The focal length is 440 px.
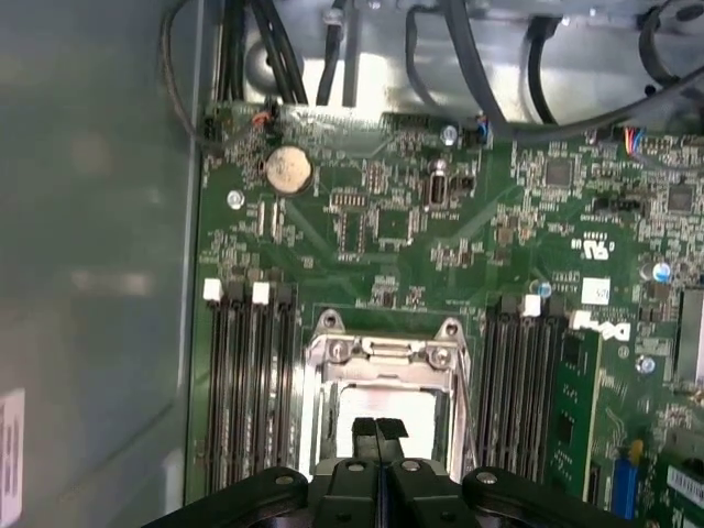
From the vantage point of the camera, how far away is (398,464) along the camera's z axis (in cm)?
11.5

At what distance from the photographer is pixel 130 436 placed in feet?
0.51

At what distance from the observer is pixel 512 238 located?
0.20 m

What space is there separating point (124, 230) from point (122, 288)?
0.062 feet

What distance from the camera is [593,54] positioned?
0.698 ft

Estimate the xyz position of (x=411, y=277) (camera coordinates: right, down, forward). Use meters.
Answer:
(0.029, 0.003, 0.203)

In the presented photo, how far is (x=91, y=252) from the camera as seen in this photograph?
4.81 inches

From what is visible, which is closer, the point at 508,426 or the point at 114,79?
the point at 114,79

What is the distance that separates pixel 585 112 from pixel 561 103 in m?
0.01

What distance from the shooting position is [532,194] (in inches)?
7.96

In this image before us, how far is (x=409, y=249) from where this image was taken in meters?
0.20

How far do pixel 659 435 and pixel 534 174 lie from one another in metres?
0.14

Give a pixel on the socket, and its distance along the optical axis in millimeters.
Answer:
(385, 354), 198 millimeters

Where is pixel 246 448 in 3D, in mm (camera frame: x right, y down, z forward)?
(-48, 83, 203)

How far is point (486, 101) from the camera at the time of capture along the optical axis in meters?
0.16

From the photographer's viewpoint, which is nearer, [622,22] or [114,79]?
[114,79]

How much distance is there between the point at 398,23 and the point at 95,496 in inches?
9.08
